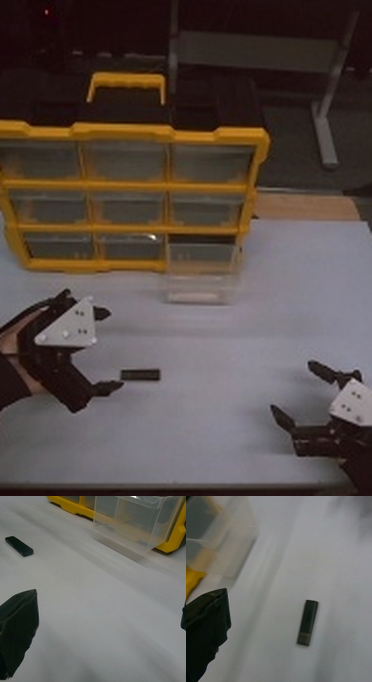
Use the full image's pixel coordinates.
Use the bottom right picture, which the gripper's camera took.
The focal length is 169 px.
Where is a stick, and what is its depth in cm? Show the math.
Location: (308, 622)
Edges: (302, 645), (312, 600)
Apparent size = √((312 - 302)² + (645 - 600)²) = 46 px
True size ≈ 6.1 cm
Distance from the camera = focal length · true size / apparent size = 169 · 6.1 / 46 = 22.4 cm
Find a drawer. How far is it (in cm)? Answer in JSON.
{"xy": [210, 539], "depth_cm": 19.6}
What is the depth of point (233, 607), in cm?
25.8
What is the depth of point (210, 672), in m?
0.216
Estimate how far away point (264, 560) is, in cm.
29.4
